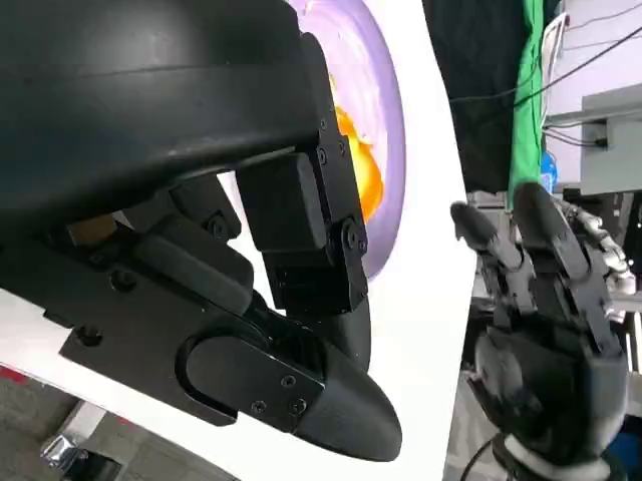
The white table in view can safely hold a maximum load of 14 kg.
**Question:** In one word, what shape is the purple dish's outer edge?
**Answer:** Round

**Question:** what depth is the spot at 516,275 at
In cm, please.
**Answer:** About 23.7cm

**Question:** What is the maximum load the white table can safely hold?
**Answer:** 14 kg

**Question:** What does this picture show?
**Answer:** Black robotic fingers reach over a white table holding a purple dish with something orange in it, with another dark robotic hand blurred at the right.

**Question:** If I'm looking through this camera, how far away is the spot at 398,152 in cm?
**Answer:** About 33.7cm

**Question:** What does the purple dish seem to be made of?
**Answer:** It seems to be made of plastic.

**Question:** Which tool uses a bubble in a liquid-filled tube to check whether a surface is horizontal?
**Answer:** A spirit level

**Question:** Quick one: the spot at 597,362 or the spot at 384,120, which is farther out from the camera?
**Answer:** The spot at 384,120

**Question:** Looking at this photo, what's the depth of the plate seen at 385,121 in cm?
**Answer:** About 32.9cm

